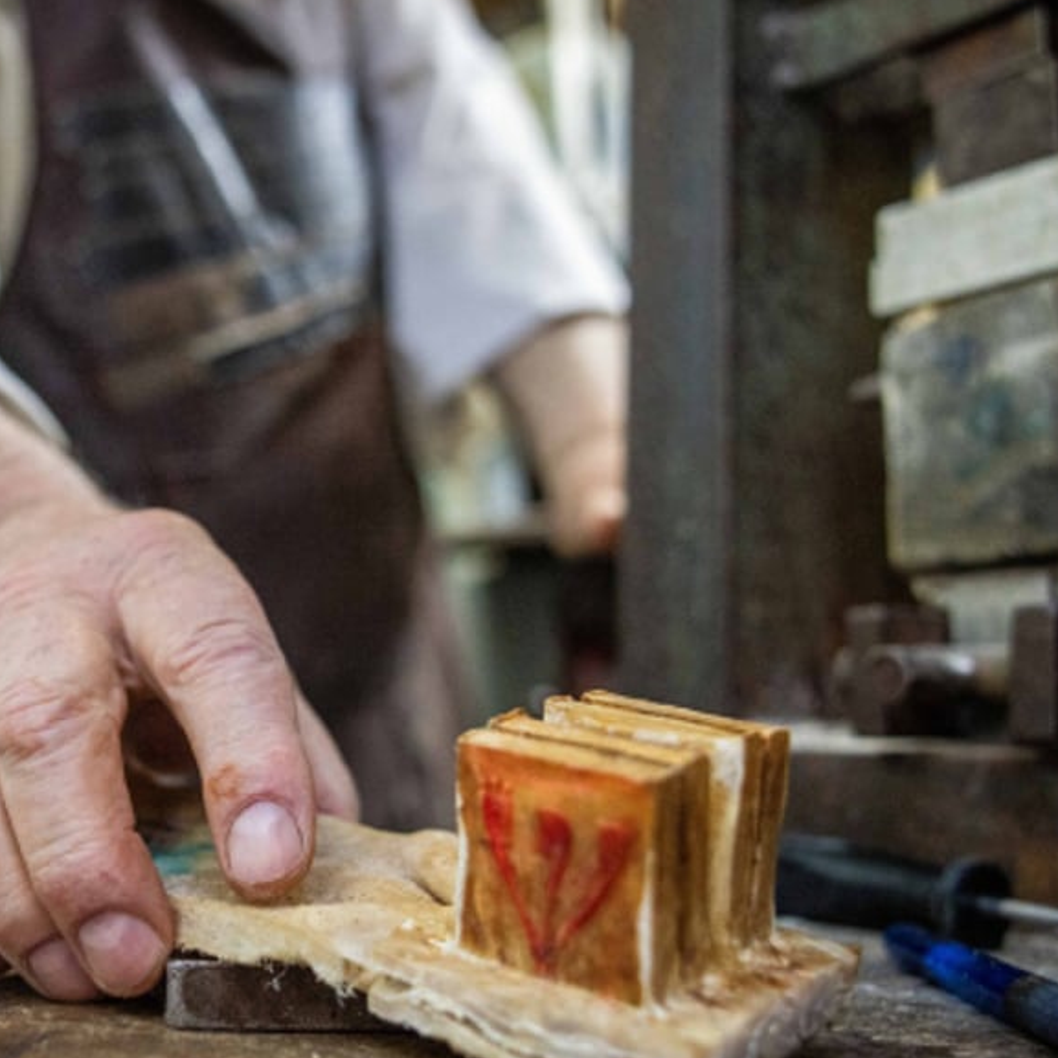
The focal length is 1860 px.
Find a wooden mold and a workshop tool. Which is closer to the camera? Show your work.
Wooden mold: at (568, 911), depth ≈ 47.9 cm
Workshop tool: at (930, 899), depth ≈ 65.3 cm
Compare the depths: 47.9 < 65.3
Answer: wooden mold
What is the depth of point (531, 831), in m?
0.483
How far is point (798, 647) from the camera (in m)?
0.788
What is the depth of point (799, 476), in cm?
79.8
